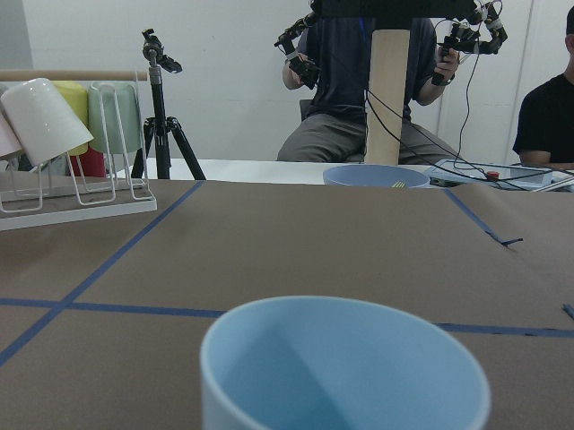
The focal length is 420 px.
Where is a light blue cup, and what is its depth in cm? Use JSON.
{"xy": [296, 362], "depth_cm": 17.4}
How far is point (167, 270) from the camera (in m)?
0.389
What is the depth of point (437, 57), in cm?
139.3
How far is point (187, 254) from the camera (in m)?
0.424
